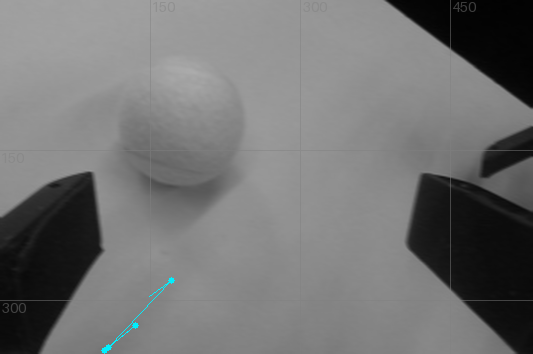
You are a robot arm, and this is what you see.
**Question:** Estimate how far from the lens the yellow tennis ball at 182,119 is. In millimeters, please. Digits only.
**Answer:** 143

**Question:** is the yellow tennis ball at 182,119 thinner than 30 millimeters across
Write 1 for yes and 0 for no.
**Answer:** 0

